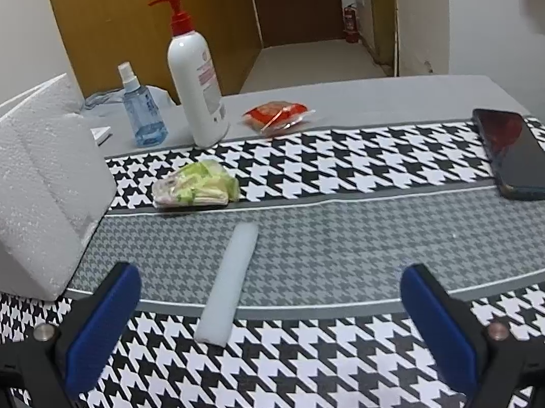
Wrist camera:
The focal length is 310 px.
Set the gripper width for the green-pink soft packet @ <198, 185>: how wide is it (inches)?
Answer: Around 2 inches across.
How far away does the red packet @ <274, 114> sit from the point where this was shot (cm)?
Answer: 39 centimetres.
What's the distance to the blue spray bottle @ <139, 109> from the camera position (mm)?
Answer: Around 411 millimetres.
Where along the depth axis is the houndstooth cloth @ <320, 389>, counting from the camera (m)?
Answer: Roughly 0.15 metres from the viewpoint.
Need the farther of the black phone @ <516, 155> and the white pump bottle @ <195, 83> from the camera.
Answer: That's the white pump bottle.
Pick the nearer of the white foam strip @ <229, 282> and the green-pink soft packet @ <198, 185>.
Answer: The white foam strip is closer.
